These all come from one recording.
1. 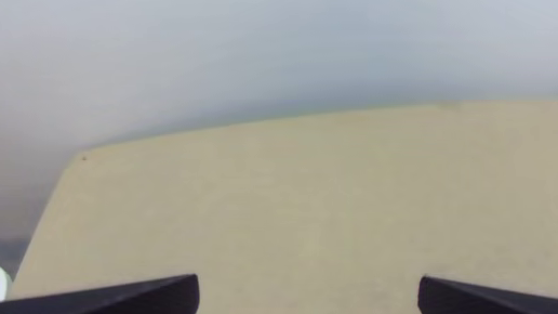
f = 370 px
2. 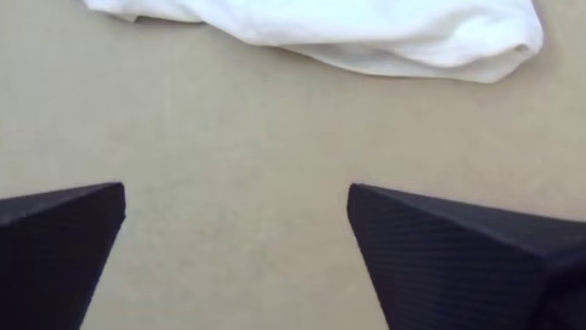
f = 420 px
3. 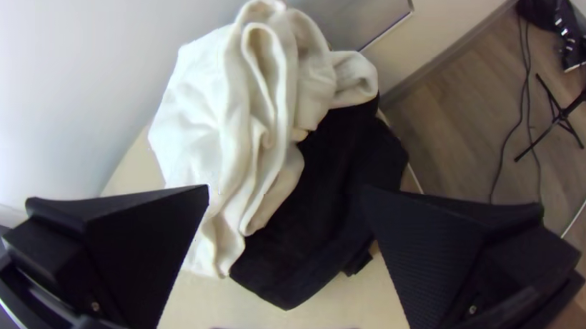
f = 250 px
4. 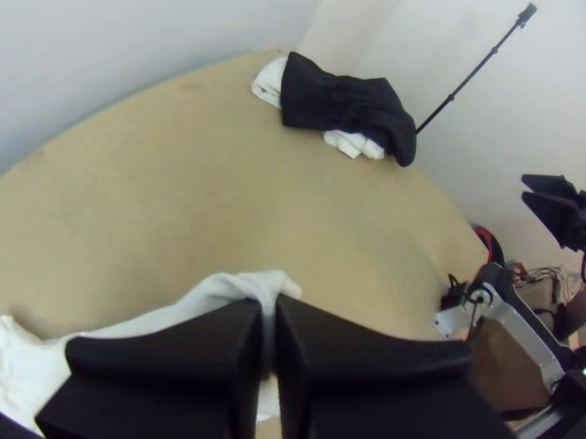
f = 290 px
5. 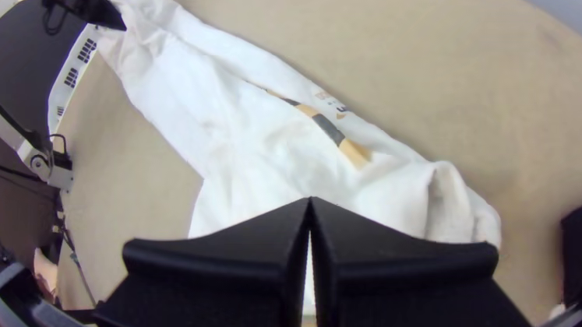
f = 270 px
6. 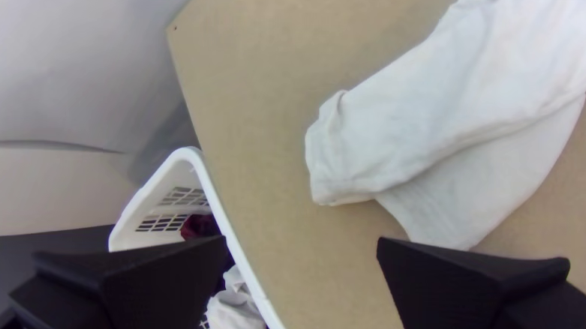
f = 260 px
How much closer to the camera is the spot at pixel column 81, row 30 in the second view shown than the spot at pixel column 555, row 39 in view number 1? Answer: 32.1 cm
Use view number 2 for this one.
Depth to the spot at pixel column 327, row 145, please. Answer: approx. 24.1 cm
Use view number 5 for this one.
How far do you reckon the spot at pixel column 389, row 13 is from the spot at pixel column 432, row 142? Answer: approx. 15.0 cm
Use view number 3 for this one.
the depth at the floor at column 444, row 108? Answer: approx. 82.4 cm
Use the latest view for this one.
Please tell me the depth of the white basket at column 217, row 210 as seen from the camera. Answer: approx. 29.2 cm
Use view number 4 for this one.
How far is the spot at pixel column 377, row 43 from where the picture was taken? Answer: approx. 150.0 cm
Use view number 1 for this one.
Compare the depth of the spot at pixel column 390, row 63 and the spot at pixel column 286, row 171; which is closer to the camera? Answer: the spot at pixel column 286, row 171
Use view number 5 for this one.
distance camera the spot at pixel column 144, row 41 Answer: approx. 36.7 cm
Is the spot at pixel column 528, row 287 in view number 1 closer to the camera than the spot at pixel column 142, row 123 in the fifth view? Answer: yes
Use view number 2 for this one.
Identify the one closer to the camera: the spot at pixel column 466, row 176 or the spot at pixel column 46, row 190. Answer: the spot at pixel column 466, row 176
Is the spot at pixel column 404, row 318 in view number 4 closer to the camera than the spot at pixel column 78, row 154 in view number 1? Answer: yes
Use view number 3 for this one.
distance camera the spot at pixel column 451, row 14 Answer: approx. 60.4 cm
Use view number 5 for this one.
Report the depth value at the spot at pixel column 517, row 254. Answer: approx. 15.1 cm
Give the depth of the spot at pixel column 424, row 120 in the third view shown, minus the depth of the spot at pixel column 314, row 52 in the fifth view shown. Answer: 60.1 cm
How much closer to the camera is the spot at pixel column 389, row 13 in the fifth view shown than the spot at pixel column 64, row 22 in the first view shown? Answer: 21.4 cm
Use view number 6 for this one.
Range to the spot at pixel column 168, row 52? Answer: approx. 44.7 cm
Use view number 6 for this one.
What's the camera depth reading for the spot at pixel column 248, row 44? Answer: approx. 28.2 cm
